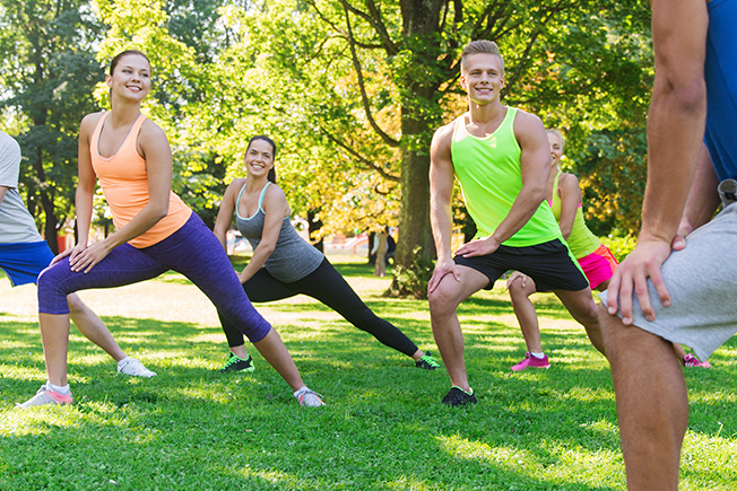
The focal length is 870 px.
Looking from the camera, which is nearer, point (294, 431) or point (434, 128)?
point (294, 431)

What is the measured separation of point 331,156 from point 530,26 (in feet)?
17.3

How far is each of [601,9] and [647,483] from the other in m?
14.9

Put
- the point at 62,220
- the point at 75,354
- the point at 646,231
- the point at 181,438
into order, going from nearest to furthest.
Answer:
the point at 646,231 < the point at 181,438 < the point at 75,354 < the point at 62,220

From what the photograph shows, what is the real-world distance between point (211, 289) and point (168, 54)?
14685 millimetres

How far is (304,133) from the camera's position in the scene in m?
18.0

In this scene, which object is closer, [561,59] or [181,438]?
[181,438]

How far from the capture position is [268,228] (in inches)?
262

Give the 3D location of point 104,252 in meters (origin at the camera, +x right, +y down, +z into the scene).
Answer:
(-1.60, 0.04, 5.47)

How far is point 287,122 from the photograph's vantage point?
1808 centimetres

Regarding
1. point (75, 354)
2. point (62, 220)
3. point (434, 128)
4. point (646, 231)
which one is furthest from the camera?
point (62, 220)

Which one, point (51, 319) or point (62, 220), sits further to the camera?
point (62, 220)

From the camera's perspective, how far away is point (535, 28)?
16.8 m

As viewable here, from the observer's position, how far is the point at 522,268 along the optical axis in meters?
5.47

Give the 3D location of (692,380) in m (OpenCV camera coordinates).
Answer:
(2.46, 1.03, 6.48)

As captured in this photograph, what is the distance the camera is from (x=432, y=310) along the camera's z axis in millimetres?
5527

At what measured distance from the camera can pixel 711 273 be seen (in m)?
2.32

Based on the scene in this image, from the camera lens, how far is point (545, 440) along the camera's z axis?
4450mm

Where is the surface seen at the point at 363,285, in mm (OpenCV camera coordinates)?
(-115, 1075, 23881)

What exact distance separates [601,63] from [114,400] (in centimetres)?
1347

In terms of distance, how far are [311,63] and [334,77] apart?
2.55 feet

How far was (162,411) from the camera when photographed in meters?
5.25

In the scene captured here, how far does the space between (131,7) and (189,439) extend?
16.9 metres
